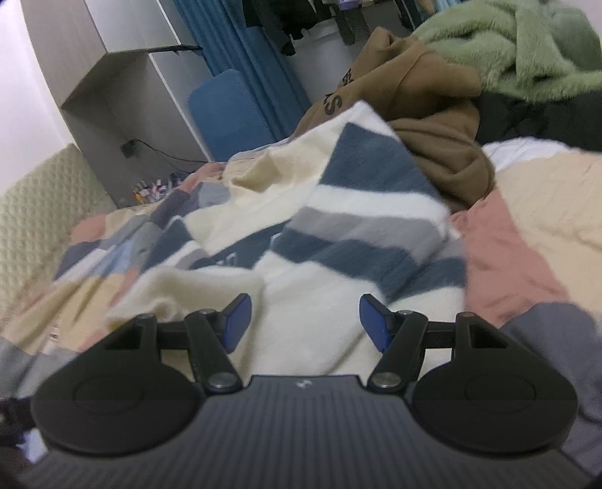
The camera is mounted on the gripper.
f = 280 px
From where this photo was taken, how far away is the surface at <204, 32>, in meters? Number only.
1.876
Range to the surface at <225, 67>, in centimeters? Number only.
211.4
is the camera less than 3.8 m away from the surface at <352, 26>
Yes.
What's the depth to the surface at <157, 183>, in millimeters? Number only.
1686
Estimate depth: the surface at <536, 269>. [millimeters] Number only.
173
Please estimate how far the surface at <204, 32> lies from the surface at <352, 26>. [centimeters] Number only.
129.8
